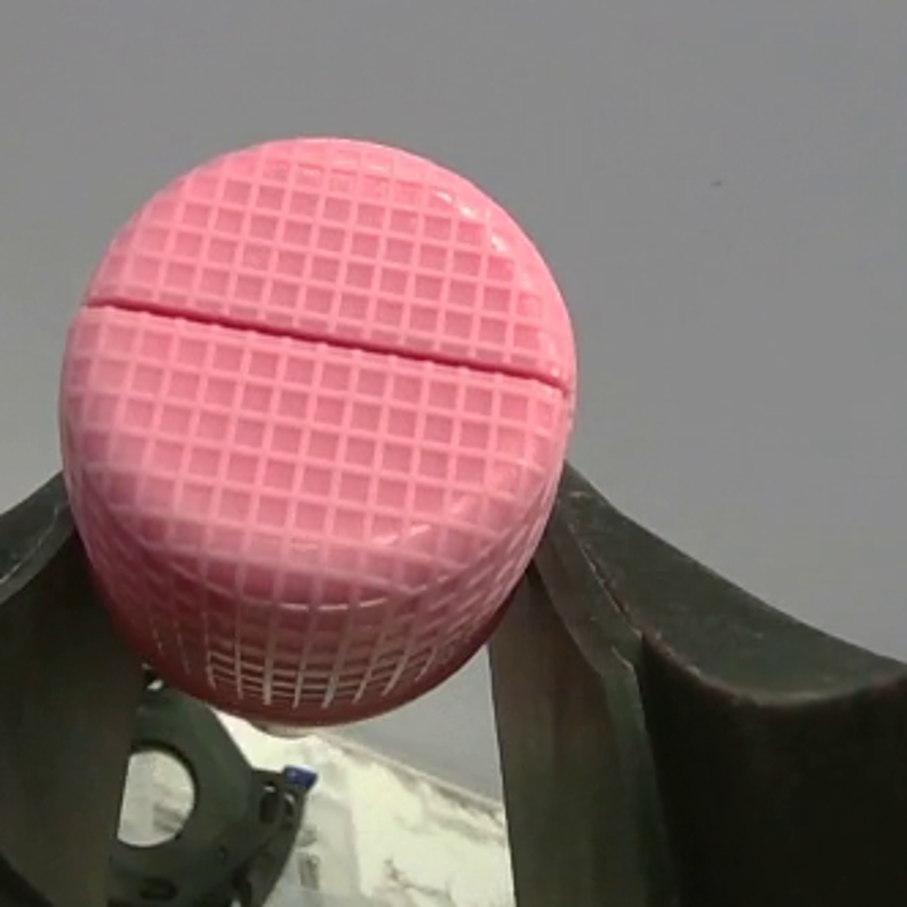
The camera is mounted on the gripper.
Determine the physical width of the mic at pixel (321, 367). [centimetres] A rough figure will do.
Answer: I'd estimate 4 centimetres.
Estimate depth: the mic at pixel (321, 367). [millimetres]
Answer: I'd estimate 83 millimetres.
